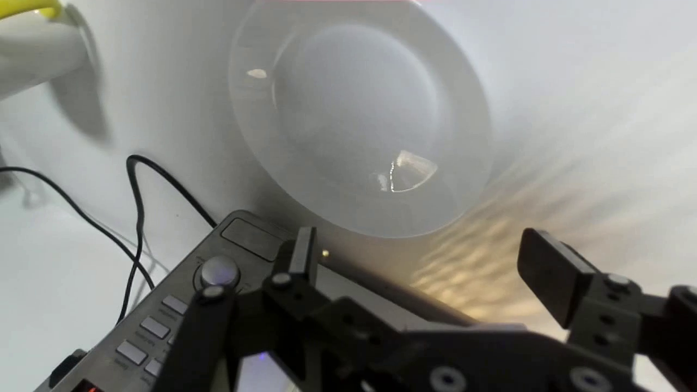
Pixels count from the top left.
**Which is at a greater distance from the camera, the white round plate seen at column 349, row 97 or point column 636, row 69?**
The white round plate seen at column 349, row 97

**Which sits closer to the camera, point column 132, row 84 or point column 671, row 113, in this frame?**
Point column 671, row 113

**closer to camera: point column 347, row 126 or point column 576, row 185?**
Point column 576, row 185

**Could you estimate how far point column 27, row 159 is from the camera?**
About 62.7 cm

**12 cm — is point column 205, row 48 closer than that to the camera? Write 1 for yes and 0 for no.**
0

